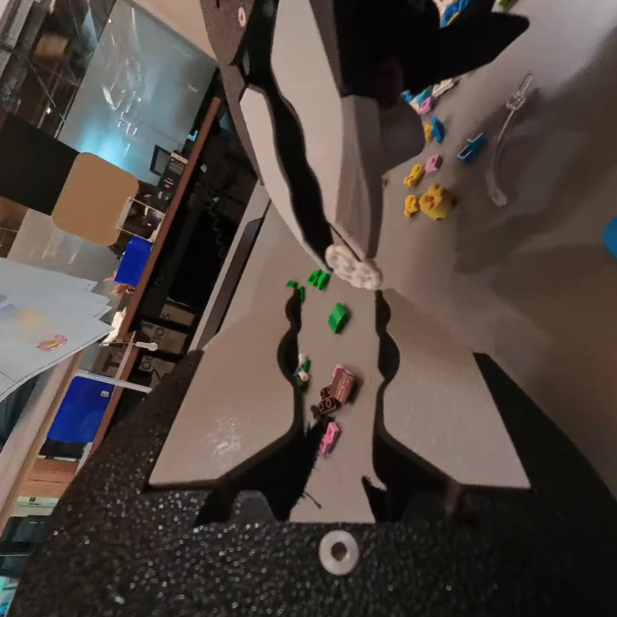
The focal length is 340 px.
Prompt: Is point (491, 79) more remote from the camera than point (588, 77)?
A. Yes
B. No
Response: A. Yes

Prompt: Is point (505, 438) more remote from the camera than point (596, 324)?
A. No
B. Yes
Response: A. No

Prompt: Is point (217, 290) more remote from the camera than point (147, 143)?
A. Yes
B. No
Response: B. No

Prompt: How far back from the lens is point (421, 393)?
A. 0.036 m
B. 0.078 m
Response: B. 0.078 m

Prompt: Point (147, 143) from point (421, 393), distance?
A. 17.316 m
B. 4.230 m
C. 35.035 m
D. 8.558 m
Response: B. 4.230 m

